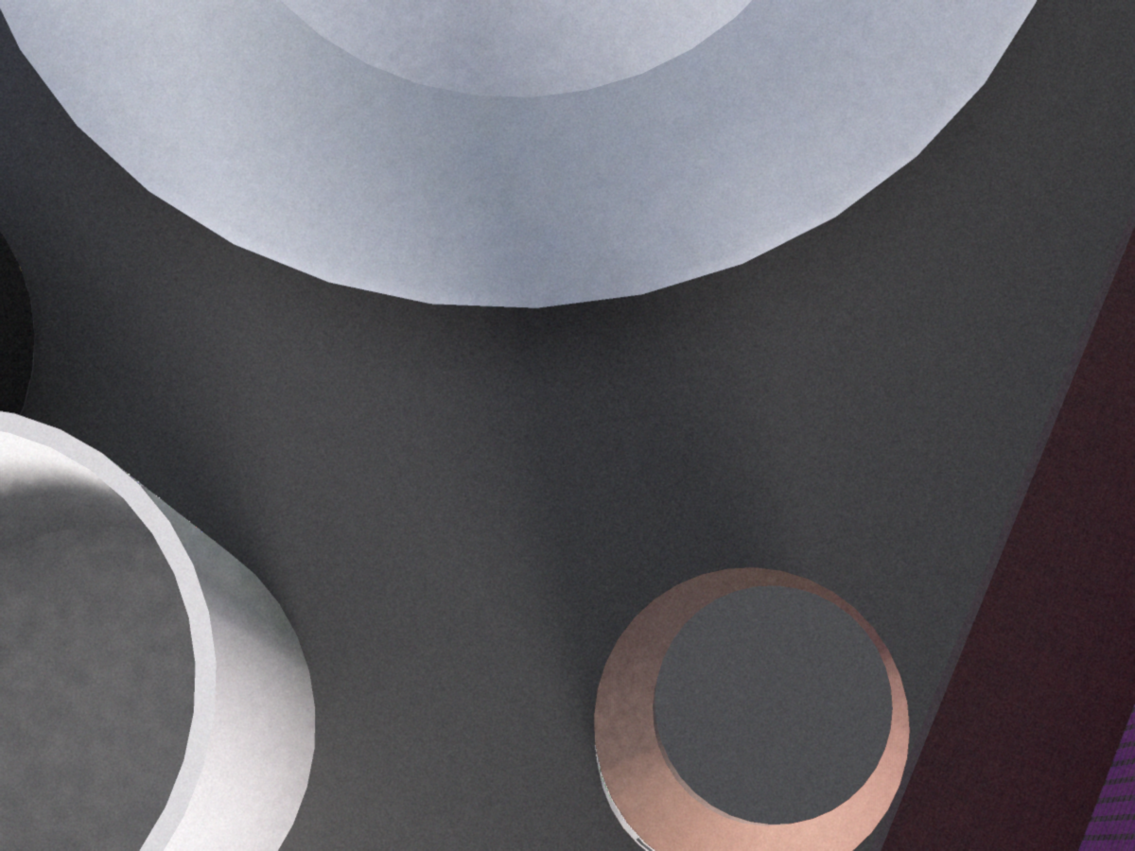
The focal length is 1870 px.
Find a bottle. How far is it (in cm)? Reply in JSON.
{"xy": [750, 719], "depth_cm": 23.6}
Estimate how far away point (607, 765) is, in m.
0.270
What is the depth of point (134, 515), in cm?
34.3
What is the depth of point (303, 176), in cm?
37.0
